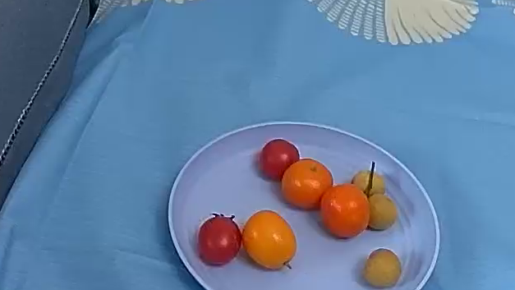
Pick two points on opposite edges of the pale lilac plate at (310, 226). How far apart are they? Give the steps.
True span ~ 19.3 cm
Edge pixels: (169, 226), (438, 226)
Span in the image = 438 - 169 = 269 px
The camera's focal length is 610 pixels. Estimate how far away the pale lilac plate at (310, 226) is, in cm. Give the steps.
Distance = focal length * true span / span in the image = 610 * 19.3 / 269 = 43.8 cm
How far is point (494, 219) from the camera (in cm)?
48.9
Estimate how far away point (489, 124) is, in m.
0.57
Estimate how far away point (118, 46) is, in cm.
53.0
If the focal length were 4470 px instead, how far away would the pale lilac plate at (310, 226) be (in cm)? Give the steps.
Distance = focal length * true span / span in the image = 4470 * 19.3 / 269 = 320.7 cm
